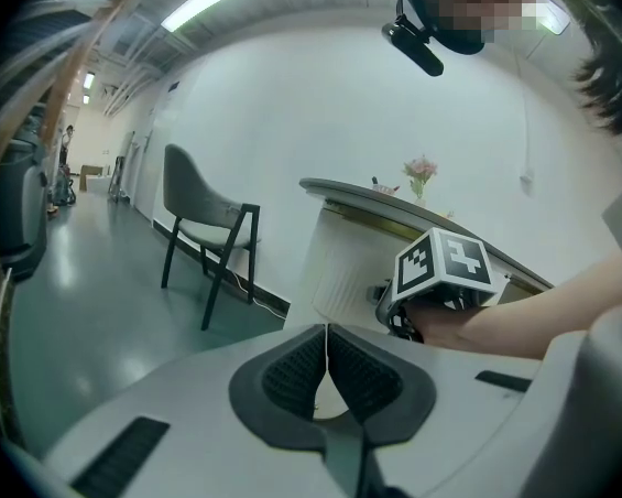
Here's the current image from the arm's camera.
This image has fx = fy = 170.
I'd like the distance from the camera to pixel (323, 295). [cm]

39.4

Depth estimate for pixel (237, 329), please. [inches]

33.3

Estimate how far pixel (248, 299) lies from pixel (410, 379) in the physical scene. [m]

1.161

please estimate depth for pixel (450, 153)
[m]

0.630

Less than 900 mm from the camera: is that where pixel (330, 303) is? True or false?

true

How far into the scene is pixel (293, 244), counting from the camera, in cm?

98.5

